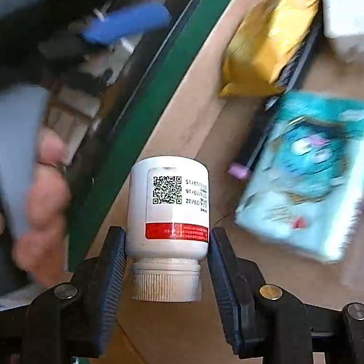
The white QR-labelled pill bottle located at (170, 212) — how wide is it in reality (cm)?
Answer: 3.2 centimetres
